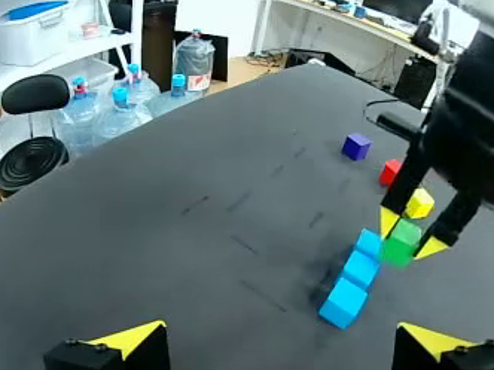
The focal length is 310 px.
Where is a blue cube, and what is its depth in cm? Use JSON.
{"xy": [344, 303], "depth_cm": 26.2}
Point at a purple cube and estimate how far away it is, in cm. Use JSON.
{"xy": [357, 146], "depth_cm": 46.4}
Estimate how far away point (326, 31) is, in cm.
289.7
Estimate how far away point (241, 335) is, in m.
0.25
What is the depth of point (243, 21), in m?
2.41
